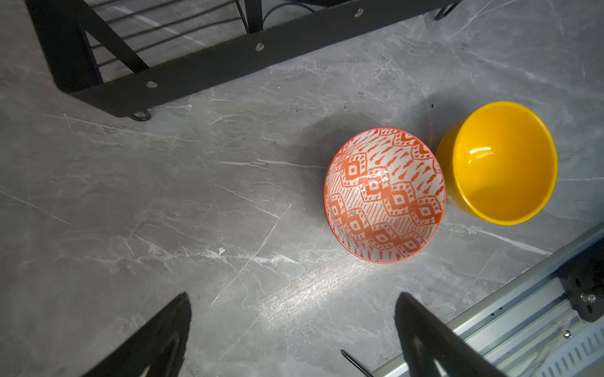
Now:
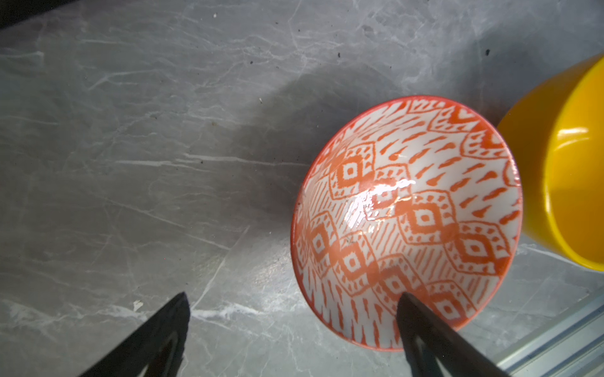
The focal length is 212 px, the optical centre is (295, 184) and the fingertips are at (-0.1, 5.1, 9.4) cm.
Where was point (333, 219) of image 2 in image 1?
[343, 199]
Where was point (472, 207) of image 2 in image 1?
[422, 188]
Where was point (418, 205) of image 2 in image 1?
[394, 192]
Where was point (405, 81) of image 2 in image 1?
[384, 121]
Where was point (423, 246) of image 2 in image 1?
[399, 216]
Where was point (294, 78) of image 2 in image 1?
[320, 119]
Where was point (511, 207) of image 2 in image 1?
[440, 185]
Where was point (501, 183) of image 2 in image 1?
[433, 172]
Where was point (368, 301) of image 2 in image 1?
[365, 244]
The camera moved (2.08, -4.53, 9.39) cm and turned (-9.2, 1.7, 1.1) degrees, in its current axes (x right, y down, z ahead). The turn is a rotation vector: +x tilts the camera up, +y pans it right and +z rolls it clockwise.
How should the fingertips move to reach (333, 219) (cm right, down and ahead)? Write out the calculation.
Match in image 1: (343, 199)
Lens distortion: small
Without the rotation = (343, 199) rotated by (9.2, -1.7, -1.1) degrees = (336, 164)
Shift in y = 164 - 219 = -55 px
Pixels from centre = 164 - 184 = -20 px
Depth = (focal length × move down - pixels from centre × move ahead) / shift = (212 × (-4.53) - (-20) × 9.39) / (-55) = (-960.36 - (-187.8)) / (-55) = -772.56 / (-55) = 14.0 cm
Right of the camera = (x - centre x) × depth / focal length = (333 - 295) × 14.0 / 212 = 2.5 cm
Down from the camera = (y - centre y) × depth / focal length = (219 - 184) × 14.0 / 212 = 2.3 cm
Offset = (right, down, depth) - fingertips = (2.5, 2.3, 14.0) - (-0.1, 5.1, 9.4) = (2.6, -2.8, 4.6) cm
Between the fingers? no
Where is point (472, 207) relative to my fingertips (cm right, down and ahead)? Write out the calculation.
Match in image 1: (422, 188)
Lens distortion: small
Without the rotation = (422, 188) rotated by (9.2, -1.7, -1.1) degrees = (415, 152)
Shift in x = 415 - 472 = -57 px
Pixels from centre = 415 - 295 = 120 px
Depth = (focal length × move right - pixels from centre × move ahead) / shift = (212 × 2.08 - 120 × 9.39) / (-57) = (440.96 - 1126.8) / (-57) = -685.84 / (-57) = 12.0 cm
Right of the camera = (x - centre x) × depth / focal length = (472 - 295) × 12.0 / 212 = 10.0 cm
Down from the camera = (y - centre y) × depth / focal length = (207 - 184) × 12.0 / 212 = 1.3 cm
Offset = (right, down, depth) - fingertips = (10.0, 1.3, 12.0) - (-0.1, 5.1, 9.4) = (10.1, -3.8, 2.6) cm
Between the fingers? no
